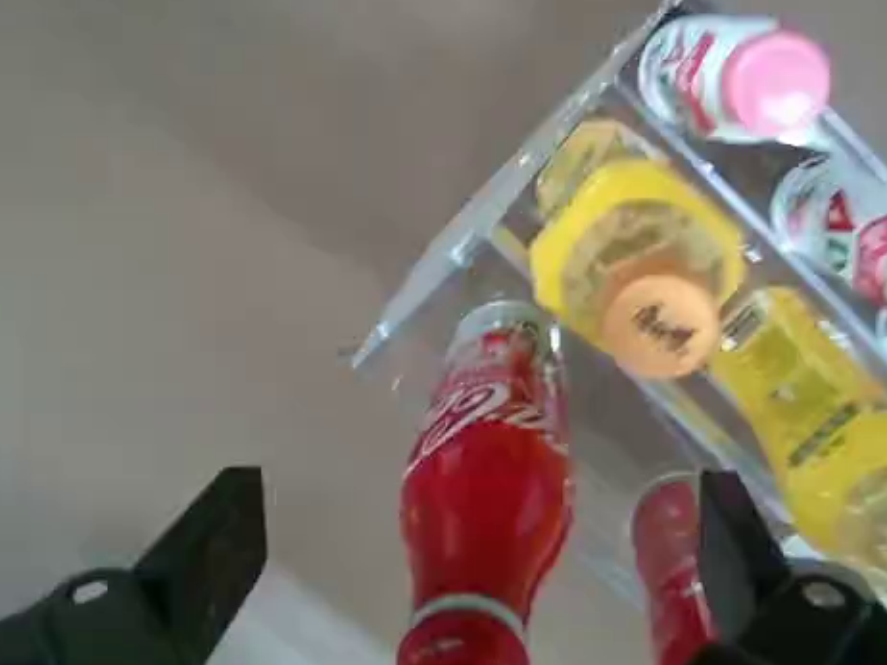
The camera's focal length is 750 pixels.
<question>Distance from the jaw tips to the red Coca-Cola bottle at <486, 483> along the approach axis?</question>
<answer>1.0 centimetres.</answer>
